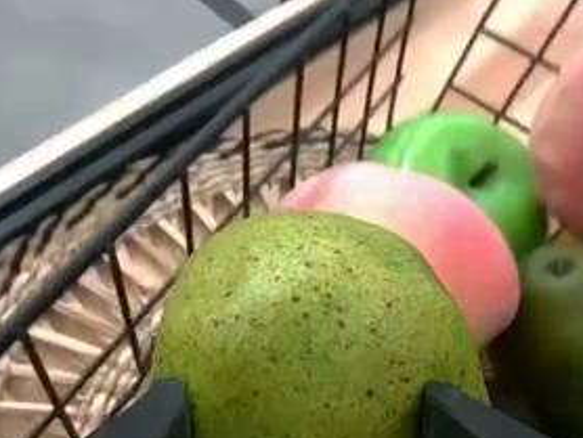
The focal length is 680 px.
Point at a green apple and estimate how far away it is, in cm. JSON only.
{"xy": [483, 164], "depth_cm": 25.7}
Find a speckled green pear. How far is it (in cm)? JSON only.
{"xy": [311, 407], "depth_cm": 10.0}
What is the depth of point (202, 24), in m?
1.623
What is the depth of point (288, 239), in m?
0.115
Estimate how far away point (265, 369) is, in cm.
10.2
